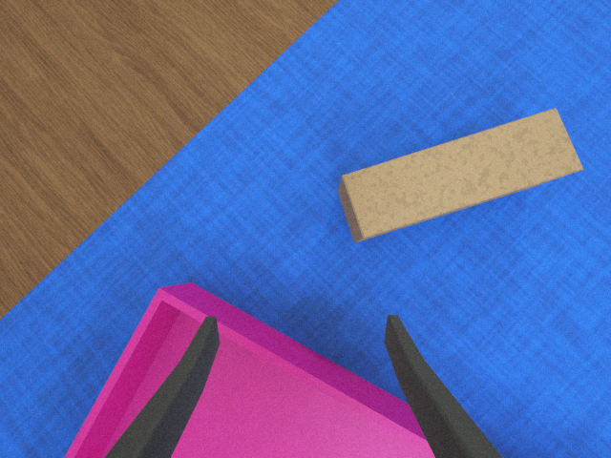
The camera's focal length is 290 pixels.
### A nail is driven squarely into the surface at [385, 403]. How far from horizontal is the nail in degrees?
0

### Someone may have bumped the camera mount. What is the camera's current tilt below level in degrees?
83

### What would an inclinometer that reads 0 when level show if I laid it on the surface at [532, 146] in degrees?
0

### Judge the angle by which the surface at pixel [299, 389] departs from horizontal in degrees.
0

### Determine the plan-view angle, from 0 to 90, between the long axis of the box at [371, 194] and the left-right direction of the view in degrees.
17

